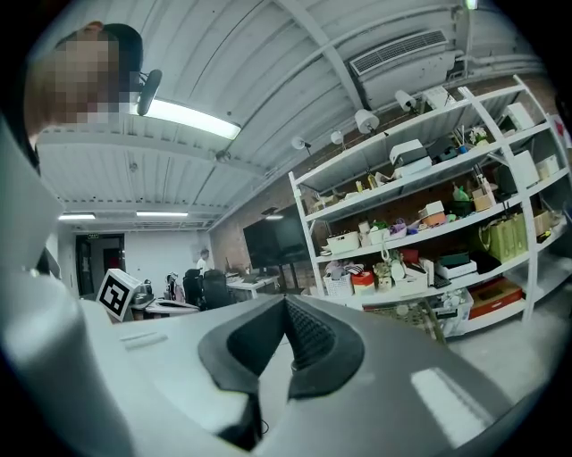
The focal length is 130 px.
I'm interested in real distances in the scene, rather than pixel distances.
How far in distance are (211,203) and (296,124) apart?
2885 mm

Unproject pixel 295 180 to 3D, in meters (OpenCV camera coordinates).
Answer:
(0.096, -0.502, 1.379)

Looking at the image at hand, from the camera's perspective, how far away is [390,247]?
0.83 m

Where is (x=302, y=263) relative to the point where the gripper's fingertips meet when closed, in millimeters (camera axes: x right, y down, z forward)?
(264, 509, 1982)

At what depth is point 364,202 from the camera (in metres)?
1.16

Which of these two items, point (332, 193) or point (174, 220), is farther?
point (174, 220)

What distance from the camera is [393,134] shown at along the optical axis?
766 millimetres

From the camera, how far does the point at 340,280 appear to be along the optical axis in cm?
110.2

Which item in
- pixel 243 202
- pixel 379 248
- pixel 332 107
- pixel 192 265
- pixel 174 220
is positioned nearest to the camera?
pixel 379 248

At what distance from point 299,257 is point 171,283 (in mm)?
2762

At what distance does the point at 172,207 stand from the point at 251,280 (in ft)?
8.73

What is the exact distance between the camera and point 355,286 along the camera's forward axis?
3.335 feet

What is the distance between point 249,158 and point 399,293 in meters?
2.64

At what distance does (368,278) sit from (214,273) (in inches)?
98.51

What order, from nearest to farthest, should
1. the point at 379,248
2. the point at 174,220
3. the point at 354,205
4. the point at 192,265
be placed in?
1. the point at 379,248
2. the point at 354,205
3. the point at 174,220
4. the point at 192,265

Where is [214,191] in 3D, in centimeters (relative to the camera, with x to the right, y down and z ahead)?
(-167.2, -85.5, 286.5)

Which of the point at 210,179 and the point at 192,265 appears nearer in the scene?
the point at 210,179

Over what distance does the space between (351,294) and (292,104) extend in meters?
2.20

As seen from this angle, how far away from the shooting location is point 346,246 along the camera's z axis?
103.3cm

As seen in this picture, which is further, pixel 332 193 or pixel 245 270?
pixel 245 270

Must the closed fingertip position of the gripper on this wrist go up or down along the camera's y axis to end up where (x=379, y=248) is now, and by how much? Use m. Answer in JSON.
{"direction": "down", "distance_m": 0.098}

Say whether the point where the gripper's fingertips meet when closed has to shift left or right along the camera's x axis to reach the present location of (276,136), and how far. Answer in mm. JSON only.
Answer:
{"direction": "left", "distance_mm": 139}

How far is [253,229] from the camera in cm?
204.5

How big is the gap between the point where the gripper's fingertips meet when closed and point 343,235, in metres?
1.04

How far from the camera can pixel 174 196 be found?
252.2 centimetres

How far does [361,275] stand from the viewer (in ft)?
3.47

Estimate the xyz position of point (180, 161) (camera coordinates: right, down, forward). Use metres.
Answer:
(-1.682, -1.068, 1.691)
